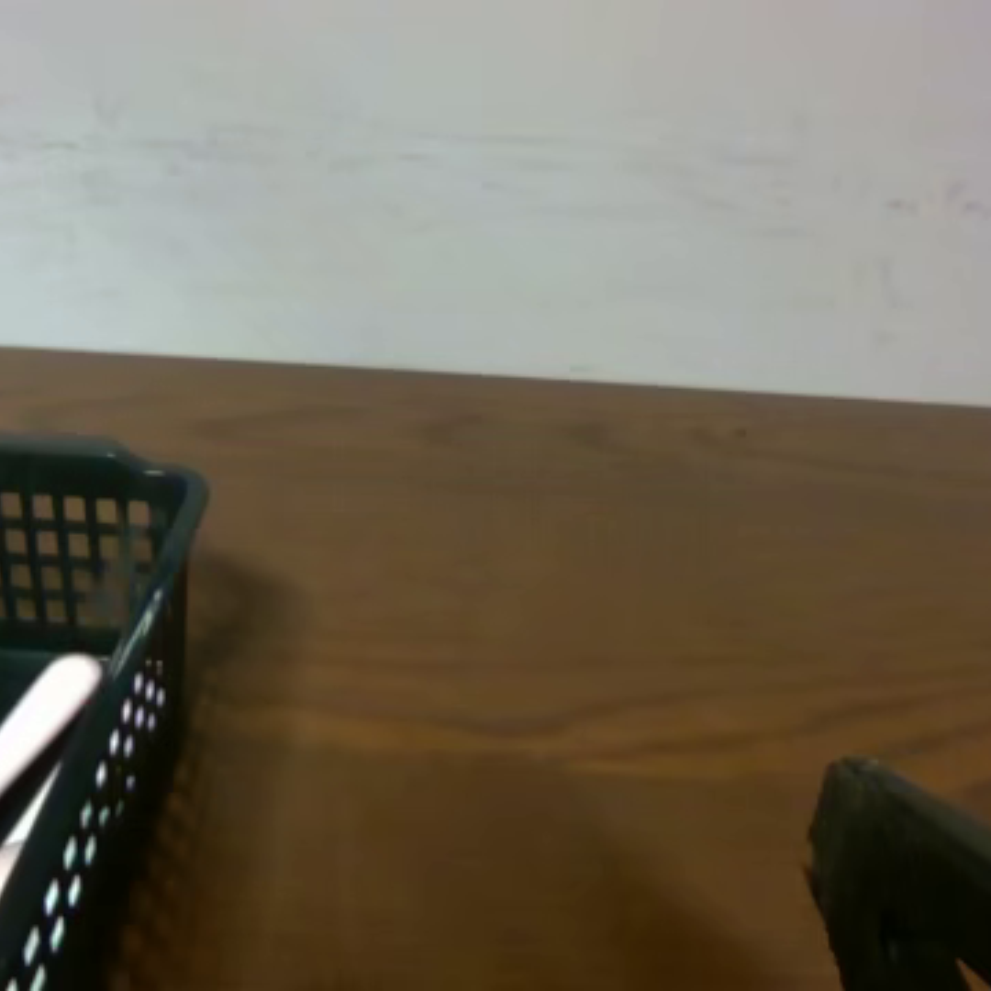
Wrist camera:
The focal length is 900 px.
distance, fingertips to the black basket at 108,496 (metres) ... 0.252
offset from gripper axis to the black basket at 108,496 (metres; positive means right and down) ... (-0.102, 0.065)
